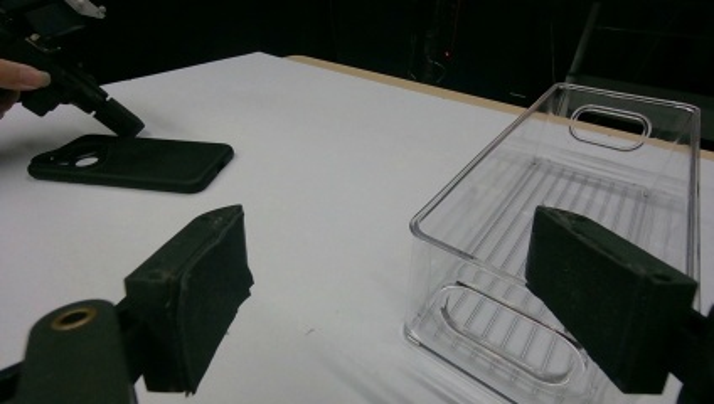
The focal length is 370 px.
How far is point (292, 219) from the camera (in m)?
0.277
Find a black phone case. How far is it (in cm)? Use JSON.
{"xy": [157, 164], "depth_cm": 32.5}
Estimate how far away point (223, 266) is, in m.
0.076
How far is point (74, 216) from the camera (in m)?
0.278
